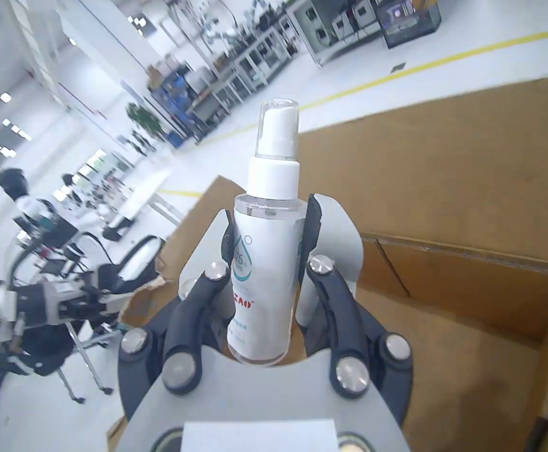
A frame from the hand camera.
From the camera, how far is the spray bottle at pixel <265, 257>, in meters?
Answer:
approximately 0.114 m
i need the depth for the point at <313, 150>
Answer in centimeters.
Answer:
approximately 24.2 cm
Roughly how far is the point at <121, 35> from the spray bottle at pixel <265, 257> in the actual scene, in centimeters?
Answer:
approximately 733.5 cm
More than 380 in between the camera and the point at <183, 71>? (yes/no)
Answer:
no
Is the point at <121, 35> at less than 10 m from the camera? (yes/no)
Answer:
yes
